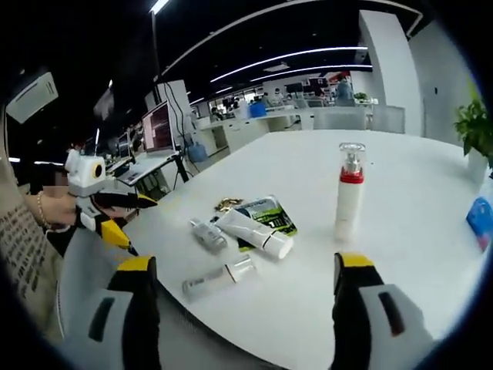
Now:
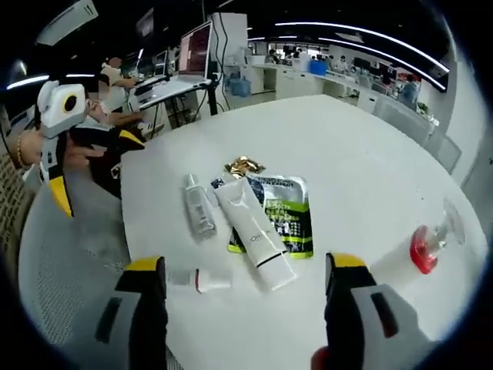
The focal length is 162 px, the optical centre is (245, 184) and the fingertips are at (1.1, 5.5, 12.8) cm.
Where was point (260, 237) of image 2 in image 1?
[256, 233]
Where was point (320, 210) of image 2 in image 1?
[294, 207]
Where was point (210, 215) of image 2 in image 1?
[219, 234]
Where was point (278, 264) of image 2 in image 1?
[275, 239]
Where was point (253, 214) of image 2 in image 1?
[246, 223]
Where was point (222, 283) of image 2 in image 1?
[246, 266]
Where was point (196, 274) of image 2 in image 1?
[226, 267]
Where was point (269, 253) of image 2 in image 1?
[265, 237]
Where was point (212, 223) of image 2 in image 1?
[222, 237]
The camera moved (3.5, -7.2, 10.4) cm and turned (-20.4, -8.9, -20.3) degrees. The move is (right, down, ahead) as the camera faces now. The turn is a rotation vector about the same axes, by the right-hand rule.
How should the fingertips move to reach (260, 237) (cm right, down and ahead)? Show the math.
Same point in image 1: (256, 233)
Lens distortion: small
Corrected for the turn = (256, 233) rotated by (20.4, 8.9, 20.3) degrees = (273, 180)
Parallax in y = 180 - 237 = -57 px
Pixels from centre = 180 - 184 = -4 px
Depth = (focal length × move down - pixels from centre × move ahead) / parallax = (162 × (-7.2) - (-4) × 10.4) / (-57) = (-1166.4 - (-41.6)) / (-57) = -1124.8 / (-57) = 19.7 cm
Right of the camera ≈ 2.0 cm
Down from the camera ≈ 6.7 cm
From the fingertips = (right, down, depth) - fingertips = (2.0, 6.7, 19.7) - (1.1, 5.5, 12.8) = (0.9, 1.2, 6.9) cm
Would closing now pinch that exact spot? no
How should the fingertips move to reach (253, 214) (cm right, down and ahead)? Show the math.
Same point in image 1: (246, 223)
Lens distortion: small
Corrected for the turn = (246, 223) rotated by (20.4, 8.9, 20.3) degrees = (267, 168)
Parallax in y = 168 - 214 = -46 px
Pixels from centre = 168 - 184 = -16 px
Depth = (focal length × move down - pixels from centre × move ahead) / parallax = (162 × (-7.2) - (-16) × 10.4) / (-46) = (-1166.4 - (-166.4)) / (-46) = -1000 / (-46) = 21.7 cm
Right of the camera = (x - centre x) × depth / focal length = (253 - 245) × 21.7 / 162 = 1.1 cm
Down from the camera = (y - centre y) × depth / focal length = (214 - 184) × 21.7 / 162 = 4.0 cm
From the fingertips = (right, down, depth) - fingertips = (1.1, 4.0, 21.7) - (1.1, 5.5, 12.8) = (0.0, -1.5, 8.9) cm
Would closing now pinch that exact spot? no
